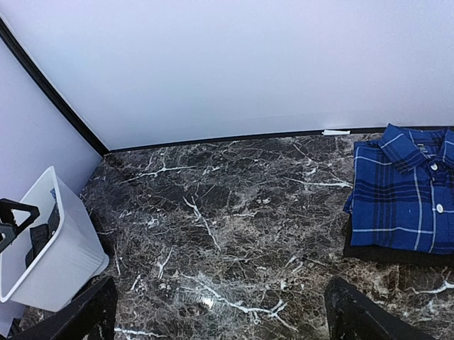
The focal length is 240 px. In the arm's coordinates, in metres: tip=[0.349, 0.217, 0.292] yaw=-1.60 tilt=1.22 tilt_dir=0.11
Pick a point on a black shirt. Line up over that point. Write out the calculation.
Black shirt: pixel (384, 251)
Where the gripper would land: (293, 331)
Offset right in the picture ≈ 0.152 m
Offset up in the picture ≈ 0.081 m
Picture right, in the arm's axes = (cos(yaw), sin(yaw)) = (cos(-1.60), sin(-1.60)) = (-0.029, -1.000)
Picture up, in the arm's axes = (-sin(yaw), cos(yaw)) = (1.000, -0.029)
Move = offset right × picture right + offset up × picture up = 0.152 × (-0.029, -1.000) + 0.081 × (1.000, -0.029) = (0.077, -0.154) m
Target = tip + move = (0.349, 0.217) + (0.077, -0.154) = (0.426, 0.063) m
Distance to move = √(0.077² + (-0.154)²) = 0.172 m
Lined up before moving (within 0.02 m)? 0.172 ≥ 0.02, so no
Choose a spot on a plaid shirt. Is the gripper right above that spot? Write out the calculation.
Plaid shirt: pixel (407, 191)
Where the gripper would land: (293, 331)
Offset right in the picture ≈ 0.204 m
Offset up in the picture ≈ 0.141 m
Picture right, in the arm's axes = (cos(yaw), sin(yaw)) = (cos(-1.60), sin(-1.60)) = (-0.029, -1.000)
Picture up, in the arm's axes = (-sin(yaw), cos(yaw)) = (1.000, -0.029)
Move = offset right × picture right + offset up × picture up = 0.204 × (-0.029, -1.000) + 0.141 × (1.000, -0.029) = (0.135, -0.208) m
Target = tip + move = (0.349, 0.217) + (0.135, -0.208) = (0.484, 0.009) m
Distance to move = √(0.135² + (-0.208)²) = 0.248 m
Lined up (within 0.02 m)? 0.248 ≥ 0.02, so no
